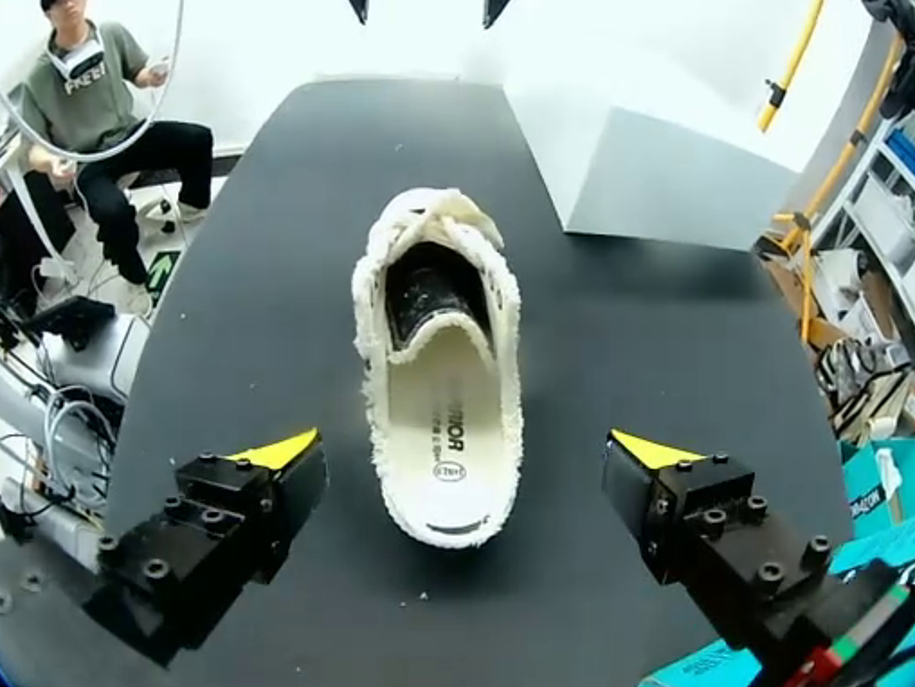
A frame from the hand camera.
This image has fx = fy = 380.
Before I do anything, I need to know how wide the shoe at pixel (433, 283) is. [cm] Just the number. 7.1
